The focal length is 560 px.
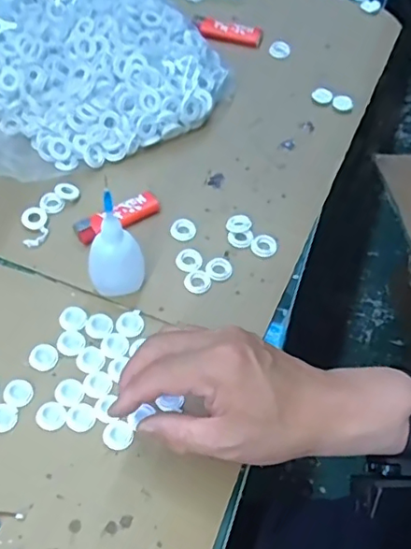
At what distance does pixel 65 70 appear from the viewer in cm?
61.2

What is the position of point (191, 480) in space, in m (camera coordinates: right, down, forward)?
(-0.011, 0.157, 0.403)

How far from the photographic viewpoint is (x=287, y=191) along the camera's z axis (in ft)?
1.873

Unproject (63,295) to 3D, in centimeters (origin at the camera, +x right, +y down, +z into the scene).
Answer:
(-12.5, 2.1, 49.0)

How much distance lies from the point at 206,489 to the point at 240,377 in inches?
4.92

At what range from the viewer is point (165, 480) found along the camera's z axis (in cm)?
40.2

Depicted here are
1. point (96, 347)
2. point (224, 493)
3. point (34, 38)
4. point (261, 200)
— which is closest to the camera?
point (224, 493)

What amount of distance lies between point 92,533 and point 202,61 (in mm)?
475

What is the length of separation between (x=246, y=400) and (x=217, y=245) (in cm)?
22.7

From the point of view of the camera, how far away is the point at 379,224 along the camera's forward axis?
1509 millimetres

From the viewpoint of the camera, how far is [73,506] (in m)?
0.386

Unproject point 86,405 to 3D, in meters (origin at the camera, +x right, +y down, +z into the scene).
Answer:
(-0.095, 0.105, 0.430)

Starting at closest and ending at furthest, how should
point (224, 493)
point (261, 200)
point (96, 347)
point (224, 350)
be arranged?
point (224, 350) < point (224, 493) < point (96, 347) < point (261, 200)

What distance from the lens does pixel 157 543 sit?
373 mm

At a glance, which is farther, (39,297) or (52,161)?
(52,161)

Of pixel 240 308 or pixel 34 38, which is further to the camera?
pixel 34 38

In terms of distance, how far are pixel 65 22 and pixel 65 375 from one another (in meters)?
0.387

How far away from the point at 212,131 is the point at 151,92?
0.073m

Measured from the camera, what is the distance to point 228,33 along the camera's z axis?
2.291ft

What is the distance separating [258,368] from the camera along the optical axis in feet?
1.091

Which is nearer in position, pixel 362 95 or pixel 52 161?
pixel 52 161

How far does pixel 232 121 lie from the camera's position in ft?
2.043

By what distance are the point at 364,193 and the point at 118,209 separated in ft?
3.699
